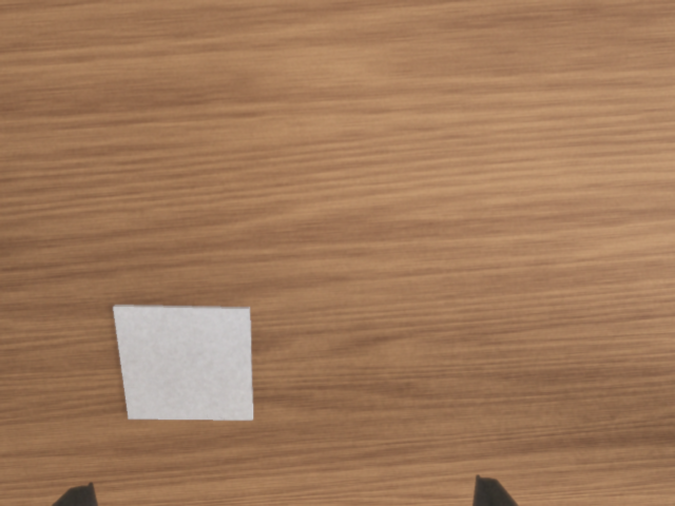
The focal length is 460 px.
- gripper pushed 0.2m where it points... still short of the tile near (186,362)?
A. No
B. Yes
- A. No
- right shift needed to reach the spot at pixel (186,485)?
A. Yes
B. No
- B. No
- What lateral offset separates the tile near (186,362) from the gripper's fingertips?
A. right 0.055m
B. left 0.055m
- B. left 0.055m
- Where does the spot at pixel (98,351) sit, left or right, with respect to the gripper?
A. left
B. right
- A. left
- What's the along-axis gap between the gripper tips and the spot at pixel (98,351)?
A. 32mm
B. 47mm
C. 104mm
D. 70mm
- C. 104mm
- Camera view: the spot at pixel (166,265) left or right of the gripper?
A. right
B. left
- B. left
